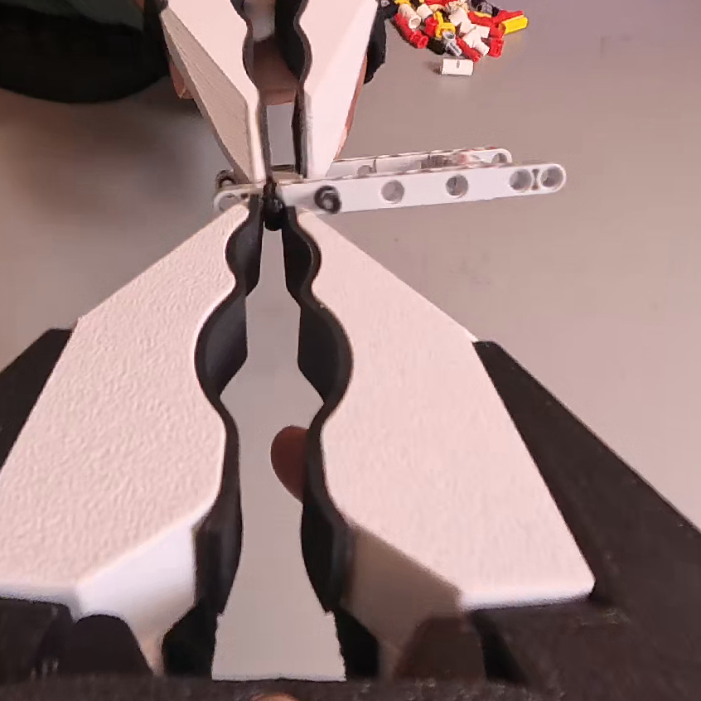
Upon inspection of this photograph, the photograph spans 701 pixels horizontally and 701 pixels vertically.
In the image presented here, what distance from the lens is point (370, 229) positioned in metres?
0.285

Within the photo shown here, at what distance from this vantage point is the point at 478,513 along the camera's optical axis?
75 millimetres

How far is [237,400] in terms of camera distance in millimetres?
231

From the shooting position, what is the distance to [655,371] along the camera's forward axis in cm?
25.8

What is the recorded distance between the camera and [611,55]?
382mm

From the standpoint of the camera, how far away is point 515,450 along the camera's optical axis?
0.082 meters

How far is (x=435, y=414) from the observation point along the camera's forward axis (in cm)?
8.5

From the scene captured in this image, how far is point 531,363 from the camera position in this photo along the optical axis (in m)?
0.254

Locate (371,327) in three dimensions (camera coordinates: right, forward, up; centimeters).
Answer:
(0.2, 9.8, 0.4)

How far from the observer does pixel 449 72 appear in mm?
351

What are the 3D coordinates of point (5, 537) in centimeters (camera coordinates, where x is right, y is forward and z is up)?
(-3.5, 6.7, -1.9)
